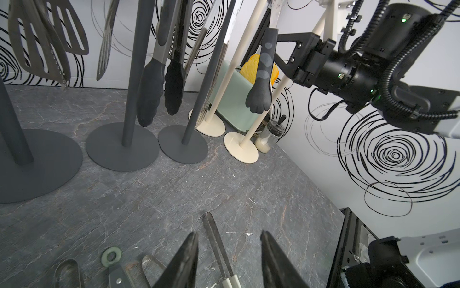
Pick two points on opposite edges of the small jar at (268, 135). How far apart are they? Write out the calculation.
Actual size ≈ 6.2 cm
Edges: (262, 131), (276, 141)
Apparent size = √((276 - 262)² + (141 - 131)²) = 17 px
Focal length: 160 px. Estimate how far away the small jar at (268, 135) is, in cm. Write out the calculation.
Depth = focal length × actual size / apparent size = 160 × 6.2 / 17 = 58.4 cm
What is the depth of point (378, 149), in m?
0.545
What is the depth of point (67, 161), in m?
0.290
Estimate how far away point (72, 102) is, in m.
0.380
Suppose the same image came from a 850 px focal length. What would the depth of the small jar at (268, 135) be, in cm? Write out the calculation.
Depth = focal length × actual size / apparent size = 850 × 6.2 / 17 = 310.0 cm
